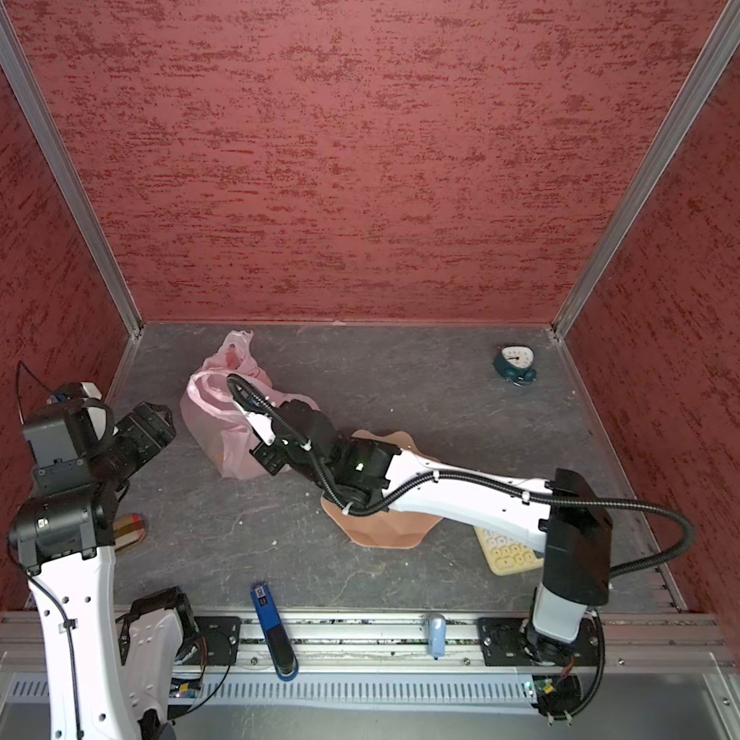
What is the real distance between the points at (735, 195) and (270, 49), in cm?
81.8
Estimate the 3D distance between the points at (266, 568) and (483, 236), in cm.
86.4
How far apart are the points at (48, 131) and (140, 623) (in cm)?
88.1
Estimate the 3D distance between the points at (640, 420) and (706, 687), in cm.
47.6
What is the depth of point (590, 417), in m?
1.112
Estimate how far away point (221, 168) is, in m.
0.926
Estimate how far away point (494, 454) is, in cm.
99.5
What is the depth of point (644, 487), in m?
0.956
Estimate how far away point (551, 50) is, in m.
0.766
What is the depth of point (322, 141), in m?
0.876
